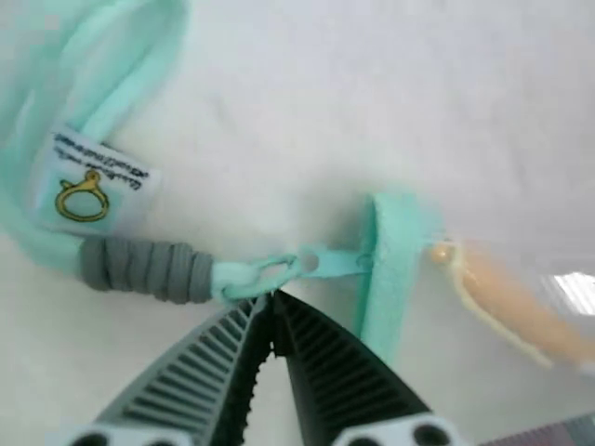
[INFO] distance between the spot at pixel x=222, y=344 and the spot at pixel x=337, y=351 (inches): 1.3
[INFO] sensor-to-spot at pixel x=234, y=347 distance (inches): 4.9
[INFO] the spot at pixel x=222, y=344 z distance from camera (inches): 4.9
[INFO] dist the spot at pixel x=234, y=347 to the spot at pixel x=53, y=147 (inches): 3.2
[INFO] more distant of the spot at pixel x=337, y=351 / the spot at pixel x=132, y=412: spot at pixel x=337, y=351
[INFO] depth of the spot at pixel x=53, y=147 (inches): 5.0
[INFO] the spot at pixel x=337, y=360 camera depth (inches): 4.7
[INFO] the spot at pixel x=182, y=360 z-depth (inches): 4.6
